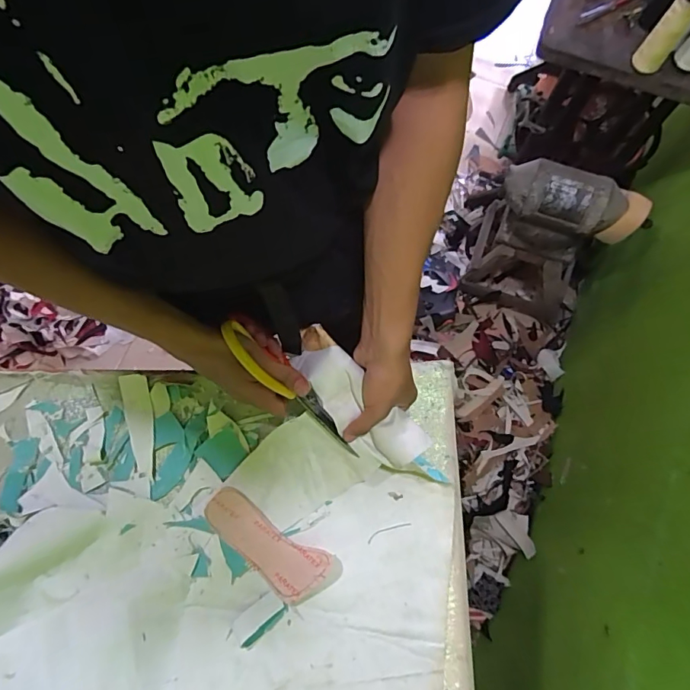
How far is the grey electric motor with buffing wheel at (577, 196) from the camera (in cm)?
100.8
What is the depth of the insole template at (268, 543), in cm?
54.6
